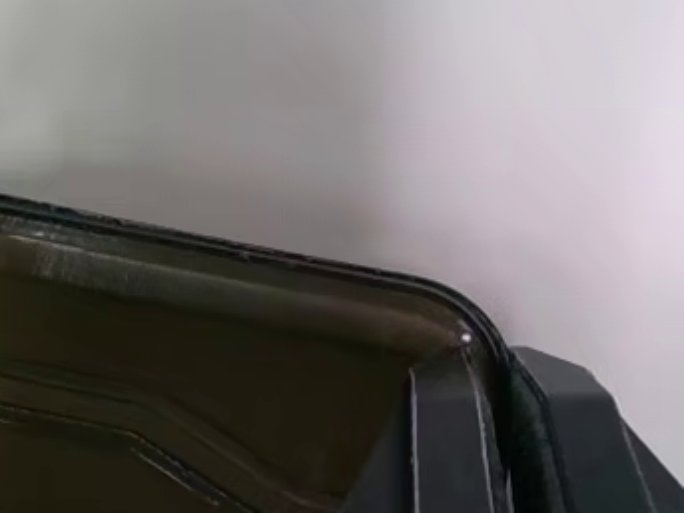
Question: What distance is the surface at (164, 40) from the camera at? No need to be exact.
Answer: ~5 inches

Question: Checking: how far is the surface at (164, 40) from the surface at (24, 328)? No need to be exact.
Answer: ~2 inches

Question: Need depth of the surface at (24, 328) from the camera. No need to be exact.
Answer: ~4 inches

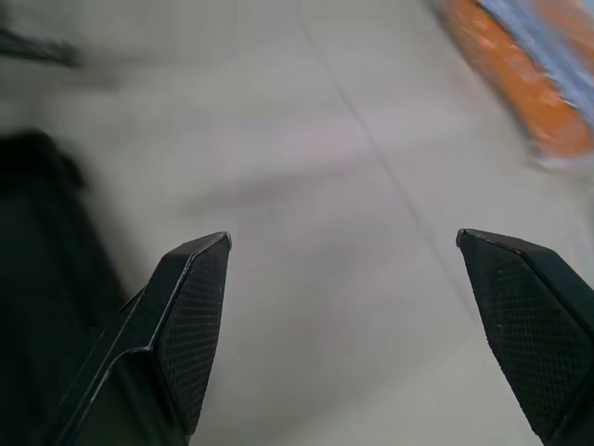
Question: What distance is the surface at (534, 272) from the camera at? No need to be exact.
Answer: ~3 inches

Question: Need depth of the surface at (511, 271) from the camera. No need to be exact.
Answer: ~3 inches

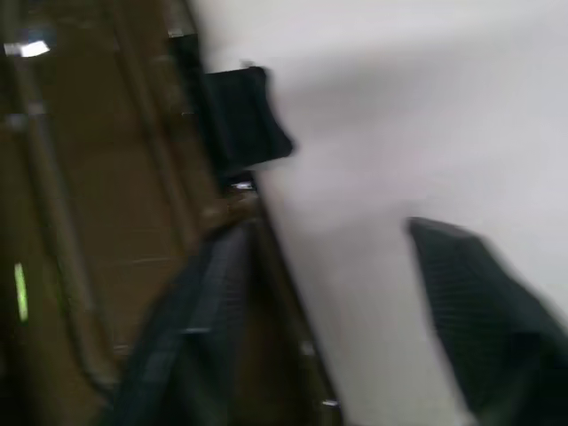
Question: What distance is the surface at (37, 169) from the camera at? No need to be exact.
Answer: ~4 inches

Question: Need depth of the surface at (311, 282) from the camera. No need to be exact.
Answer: ~4 inches

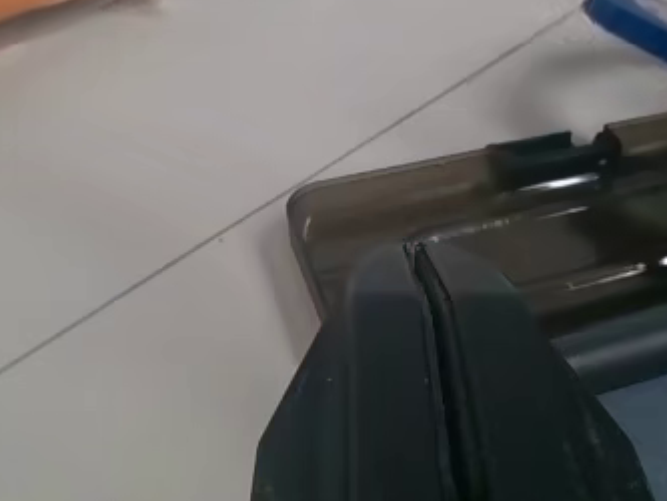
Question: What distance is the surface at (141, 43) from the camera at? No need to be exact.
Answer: ~15 inches

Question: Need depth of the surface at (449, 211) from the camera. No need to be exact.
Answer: ~10 inches

